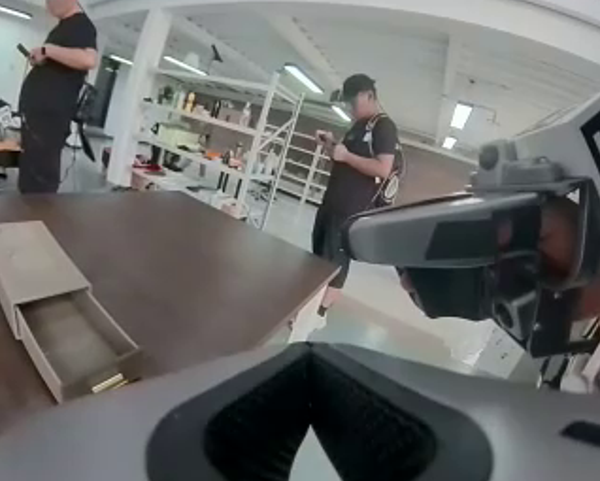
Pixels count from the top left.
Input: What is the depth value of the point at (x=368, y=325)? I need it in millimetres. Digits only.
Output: 2855
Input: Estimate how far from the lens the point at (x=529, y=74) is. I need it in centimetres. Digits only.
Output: 218
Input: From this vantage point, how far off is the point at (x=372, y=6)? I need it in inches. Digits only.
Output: 66
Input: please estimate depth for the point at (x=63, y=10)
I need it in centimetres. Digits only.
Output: 103
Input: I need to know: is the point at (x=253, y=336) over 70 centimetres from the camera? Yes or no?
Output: no
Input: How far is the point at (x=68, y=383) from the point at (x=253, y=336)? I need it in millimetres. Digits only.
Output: 307
